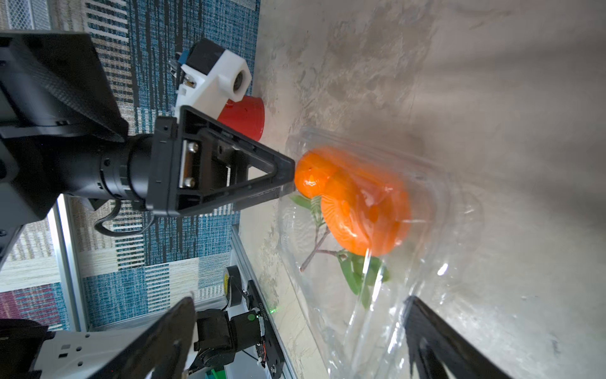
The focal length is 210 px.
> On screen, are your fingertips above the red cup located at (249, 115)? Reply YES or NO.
NO
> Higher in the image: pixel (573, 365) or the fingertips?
the fingertips
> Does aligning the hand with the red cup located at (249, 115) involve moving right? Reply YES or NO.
NO
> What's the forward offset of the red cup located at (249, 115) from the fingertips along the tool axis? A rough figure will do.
0.39 metres
